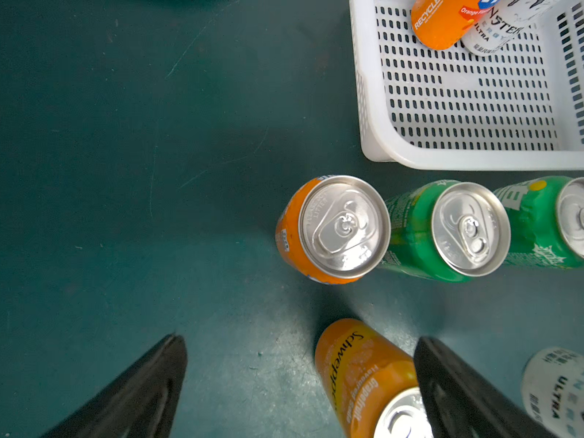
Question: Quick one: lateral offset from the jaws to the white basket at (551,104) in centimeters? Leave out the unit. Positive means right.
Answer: 31.8

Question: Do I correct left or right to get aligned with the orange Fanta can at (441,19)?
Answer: right

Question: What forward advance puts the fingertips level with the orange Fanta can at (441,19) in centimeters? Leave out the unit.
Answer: 25.3

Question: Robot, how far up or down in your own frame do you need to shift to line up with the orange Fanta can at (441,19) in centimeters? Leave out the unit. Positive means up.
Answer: 14.2

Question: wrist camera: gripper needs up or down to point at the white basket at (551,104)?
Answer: up

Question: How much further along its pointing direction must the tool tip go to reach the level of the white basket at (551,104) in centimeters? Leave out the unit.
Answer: 27.1

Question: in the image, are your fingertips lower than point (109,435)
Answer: no

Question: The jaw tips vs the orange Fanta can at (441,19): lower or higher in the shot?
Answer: lower

